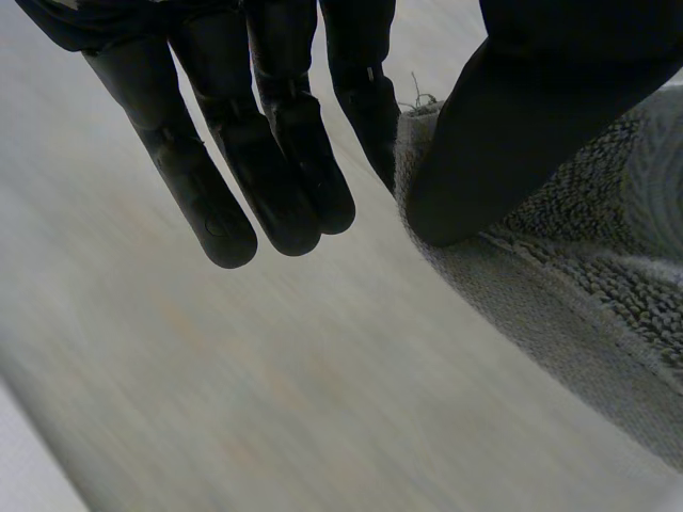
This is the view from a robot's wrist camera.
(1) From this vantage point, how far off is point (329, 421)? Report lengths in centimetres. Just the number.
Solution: 52.9
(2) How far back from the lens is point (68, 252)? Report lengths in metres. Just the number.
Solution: 0.589
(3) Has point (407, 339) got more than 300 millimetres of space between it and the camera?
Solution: Yes.
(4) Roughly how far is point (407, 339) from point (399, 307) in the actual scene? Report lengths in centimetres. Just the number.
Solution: 4.3
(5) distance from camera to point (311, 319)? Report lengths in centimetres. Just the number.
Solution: 56.0
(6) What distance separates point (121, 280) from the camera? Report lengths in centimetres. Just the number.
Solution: 57.9
